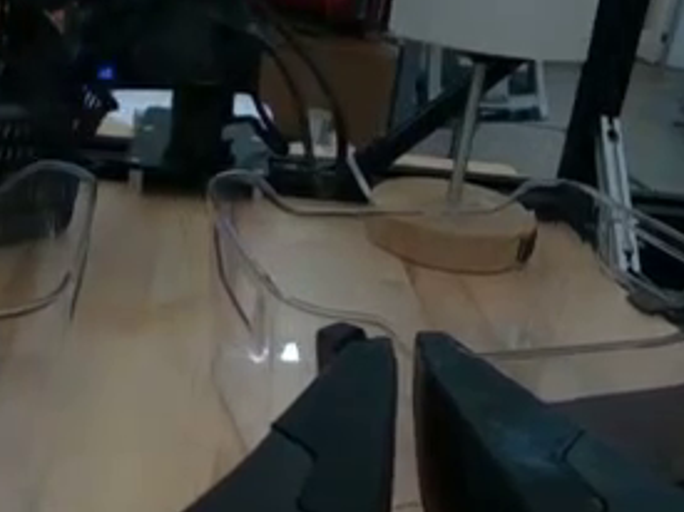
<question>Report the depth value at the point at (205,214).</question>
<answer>66.2 centimetres</answer>
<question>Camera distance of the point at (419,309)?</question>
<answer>57.3 centimetres</answer>
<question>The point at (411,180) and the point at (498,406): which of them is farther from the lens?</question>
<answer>the point at (411,180)</answer>
